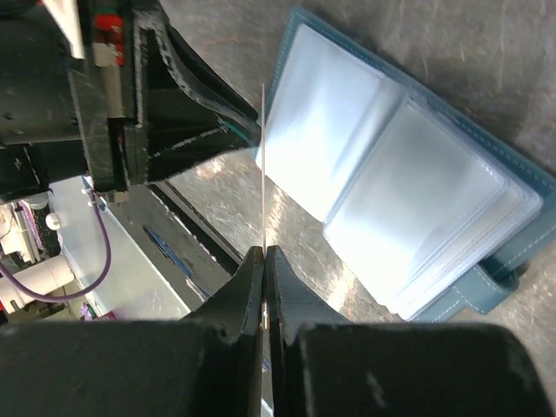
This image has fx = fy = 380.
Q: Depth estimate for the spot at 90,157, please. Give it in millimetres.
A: 164 millimetres
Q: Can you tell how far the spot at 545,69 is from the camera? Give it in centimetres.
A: 13.5 centimetres
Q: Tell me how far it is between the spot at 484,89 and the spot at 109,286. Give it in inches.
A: 28.0 inches
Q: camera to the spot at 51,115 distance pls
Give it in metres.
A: 0.150 metres
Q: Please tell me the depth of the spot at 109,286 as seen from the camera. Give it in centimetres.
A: 70.3 centimetres
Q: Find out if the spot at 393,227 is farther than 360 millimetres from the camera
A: no
